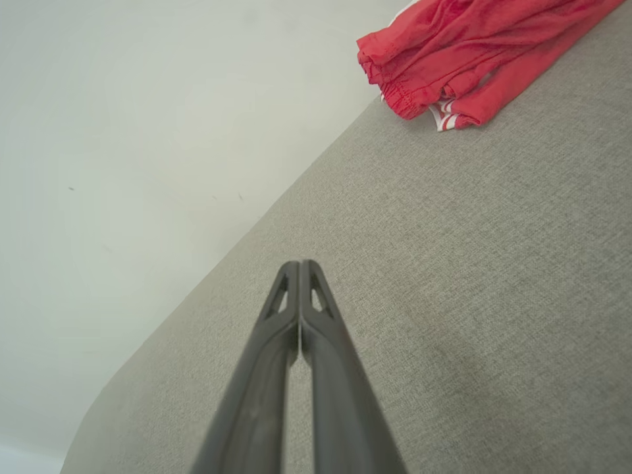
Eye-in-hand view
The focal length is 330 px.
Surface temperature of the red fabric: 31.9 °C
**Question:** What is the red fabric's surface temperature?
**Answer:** 31.9 °C

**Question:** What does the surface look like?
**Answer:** It is a plain grey surface with a fabric-like texture, next to a pale wall.

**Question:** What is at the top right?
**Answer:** It is a crumpled piece of red fabric with white trim, probably a garment.

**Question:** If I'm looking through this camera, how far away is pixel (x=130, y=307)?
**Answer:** roughly 71.4 centimeters

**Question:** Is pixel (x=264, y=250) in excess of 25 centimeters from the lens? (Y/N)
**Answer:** Y

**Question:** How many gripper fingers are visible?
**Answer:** Two fingers

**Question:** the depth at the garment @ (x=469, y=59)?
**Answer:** roughly 25.2 centimeters

